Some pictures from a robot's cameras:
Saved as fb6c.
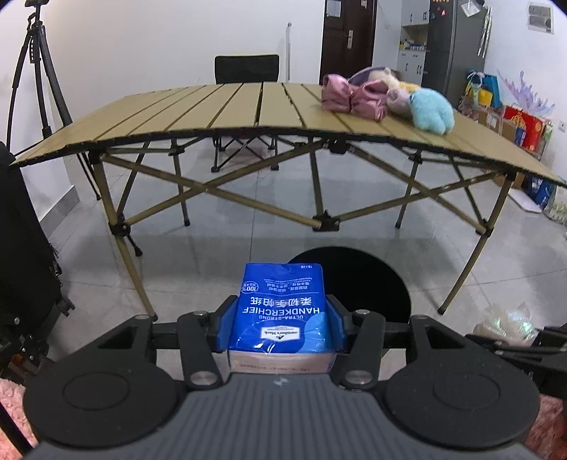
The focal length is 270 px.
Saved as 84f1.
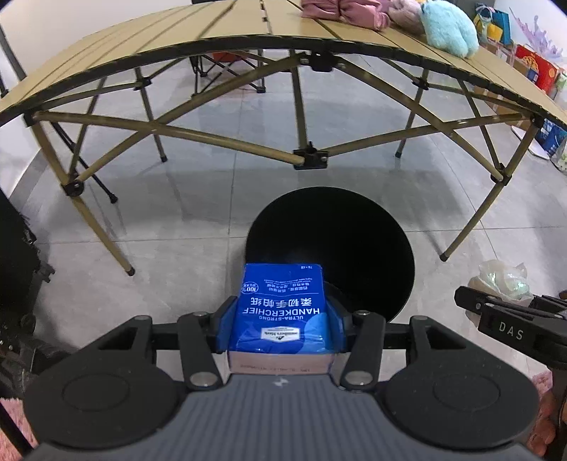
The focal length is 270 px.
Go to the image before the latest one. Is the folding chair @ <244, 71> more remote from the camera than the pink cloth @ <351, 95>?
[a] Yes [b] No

[a]

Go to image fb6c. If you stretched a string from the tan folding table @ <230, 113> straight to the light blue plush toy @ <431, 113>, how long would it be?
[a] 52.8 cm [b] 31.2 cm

[b]

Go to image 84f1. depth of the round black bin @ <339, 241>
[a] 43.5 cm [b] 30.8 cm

[a]

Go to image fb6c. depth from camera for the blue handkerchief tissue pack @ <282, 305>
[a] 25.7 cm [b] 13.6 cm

[b]

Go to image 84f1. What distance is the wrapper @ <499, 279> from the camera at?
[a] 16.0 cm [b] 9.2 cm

[a]

